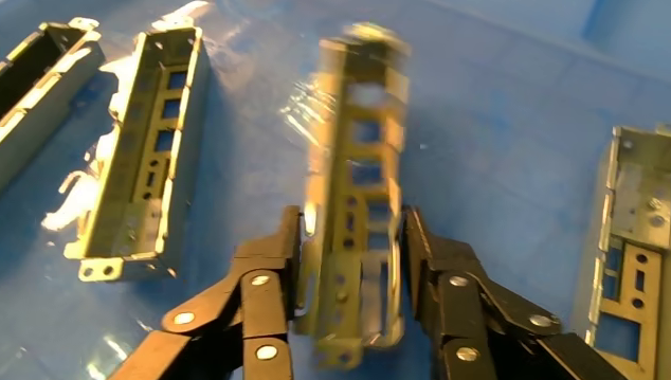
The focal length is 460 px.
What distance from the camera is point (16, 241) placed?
210 mm

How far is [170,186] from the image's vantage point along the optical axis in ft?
0.64

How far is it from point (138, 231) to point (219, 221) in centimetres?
3.5

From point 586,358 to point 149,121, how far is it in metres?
0.22

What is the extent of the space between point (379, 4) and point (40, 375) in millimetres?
262

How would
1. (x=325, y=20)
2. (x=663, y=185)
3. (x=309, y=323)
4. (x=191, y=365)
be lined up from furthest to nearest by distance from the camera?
(x=325, y=20) → (x=663, y=185) → (x=309, y=323) → (x=191, y=365)

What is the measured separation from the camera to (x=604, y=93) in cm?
23.9

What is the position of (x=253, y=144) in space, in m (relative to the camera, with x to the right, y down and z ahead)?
(-0.041, -0.023, 0.233)

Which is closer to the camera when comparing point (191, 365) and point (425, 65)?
point (191, 365)

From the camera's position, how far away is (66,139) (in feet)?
0.81

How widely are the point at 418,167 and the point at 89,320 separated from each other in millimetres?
158

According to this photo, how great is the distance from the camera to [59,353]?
178 mm

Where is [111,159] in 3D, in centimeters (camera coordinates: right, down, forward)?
(-10.0, -1.4, 20.4)

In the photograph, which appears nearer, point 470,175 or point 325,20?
point 470,175

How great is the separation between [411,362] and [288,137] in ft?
0.41

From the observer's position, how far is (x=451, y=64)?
25.8cm

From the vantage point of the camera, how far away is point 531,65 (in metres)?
0.25

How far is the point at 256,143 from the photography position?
23.3cm

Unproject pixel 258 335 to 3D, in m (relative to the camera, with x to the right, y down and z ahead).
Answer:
(-0.015, 0.028, 0.087)

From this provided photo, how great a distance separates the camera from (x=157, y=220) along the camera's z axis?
0.20 m

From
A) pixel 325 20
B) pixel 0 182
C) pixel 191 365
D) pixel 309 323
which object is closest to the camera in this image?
pixel 191 365

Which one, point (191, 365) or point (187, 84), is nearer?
point (191, 365)
